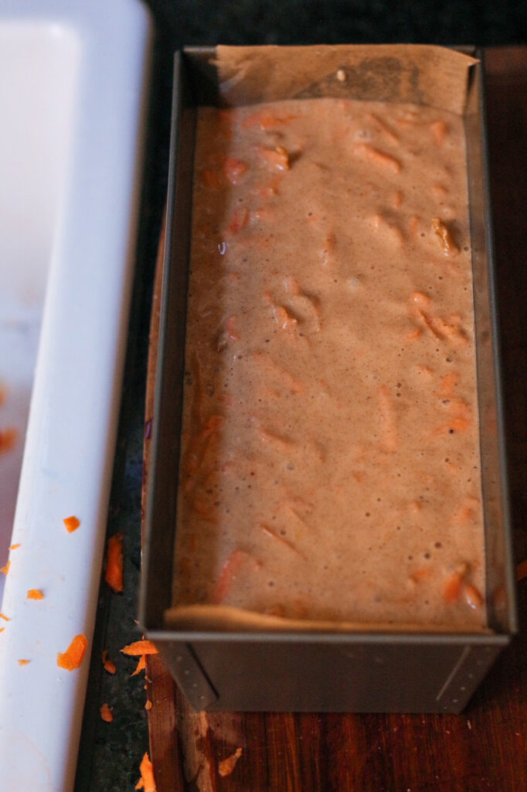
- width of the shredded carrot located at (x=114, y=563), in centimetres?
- That'd be about 0.6 centimetres.
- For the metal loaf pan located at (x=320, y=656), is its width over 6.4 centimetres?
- Yep
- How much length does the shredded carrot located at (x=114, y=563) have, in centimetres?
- 2.3 centimetres end to end.
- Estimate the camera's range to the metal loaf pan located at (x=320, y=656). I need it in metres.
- 0.393 metres.
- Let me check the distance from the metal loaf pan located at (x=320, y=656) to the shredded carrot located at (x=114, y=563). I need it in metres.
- Looks like 0.115 metres.
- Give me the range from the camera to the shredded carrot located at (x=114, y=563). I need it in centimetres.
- Approximately 47.8 centimetres.
